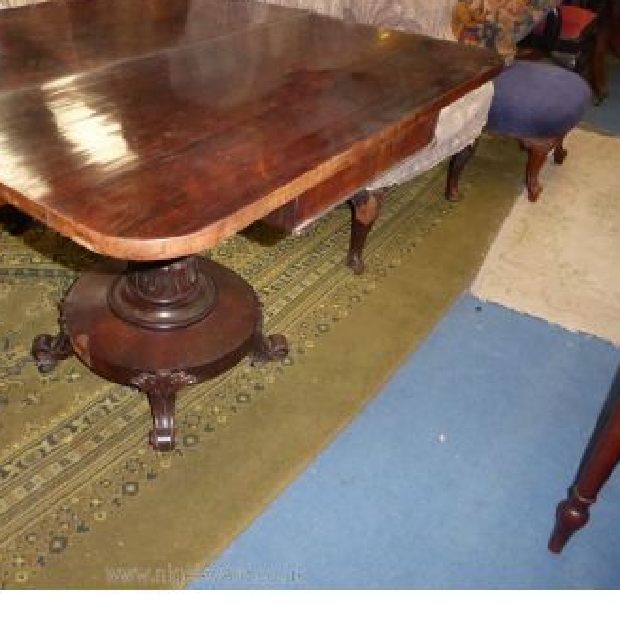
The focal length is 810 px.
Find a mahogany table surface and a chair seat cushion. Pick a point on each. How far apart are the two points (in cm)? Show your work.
Mahogany table surface: at (146, 104), depth: about 158.9 cm
Chair seat cushion: at (538, 100), depth: about 267.2 cm
Difference across the image: about 123.6 cm
Depth difference = 267.2 - 158.9 = 108.3 cm
Total distance = sqrt(difference across the image^2 + depth difference^2) = sqrt(123.6^2 + 108.3^2) = 164.3 cm
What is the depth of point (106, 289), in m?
2.12
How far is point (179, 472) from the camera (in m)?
1.85
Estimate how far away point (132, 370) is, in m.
1.89
